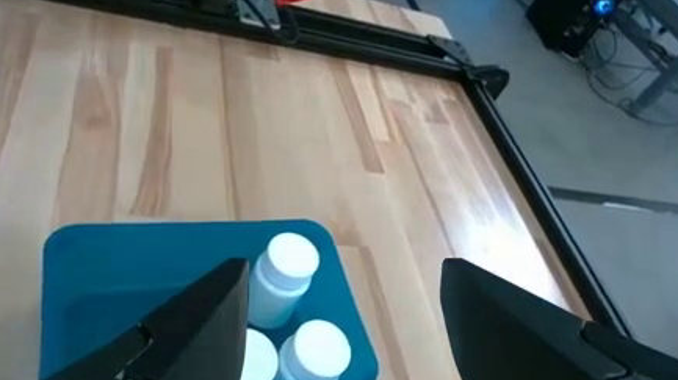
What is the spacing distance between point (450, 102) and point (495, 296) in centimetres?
63.4

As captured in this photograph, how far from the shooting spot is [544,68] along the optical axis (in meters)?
3.235

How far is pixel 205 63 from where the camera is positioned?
55.2 cm

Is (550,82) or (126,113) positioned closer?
(126,113)

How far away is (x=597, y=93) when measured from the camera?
3270 millimetres

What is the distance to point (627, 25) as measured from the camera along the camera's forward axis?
3.398 meters

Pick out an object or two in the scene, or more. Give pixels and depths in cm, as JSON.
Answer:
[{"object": "basket", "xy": [124, 277], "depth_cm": 33.8}]

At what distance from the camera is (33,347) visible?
29.9 cm

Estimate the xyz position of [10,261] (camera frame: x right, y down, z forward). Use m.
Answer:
(-0.222, 0.049, 0.328)

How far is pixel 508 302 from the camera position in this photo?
0.277 ft

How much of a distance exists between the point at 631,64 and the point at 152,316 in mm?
4185

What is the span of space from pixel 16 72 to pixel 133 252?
0.803 ft

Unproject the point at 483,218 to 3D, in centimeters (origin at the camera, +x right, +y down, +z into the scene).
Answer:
(15.4, 3.0, 55.6)

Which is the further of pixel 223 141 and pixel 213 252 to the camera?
pixel 223 141

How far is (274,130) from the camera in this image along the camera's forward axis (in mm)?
522

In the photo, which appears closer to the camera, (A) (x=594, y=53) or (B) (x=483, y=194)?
(B) (x=483, y=194)

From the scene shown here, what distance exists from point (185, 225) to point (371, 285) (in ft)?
0.594

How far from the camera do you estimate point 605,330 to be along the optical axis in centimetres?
7.6
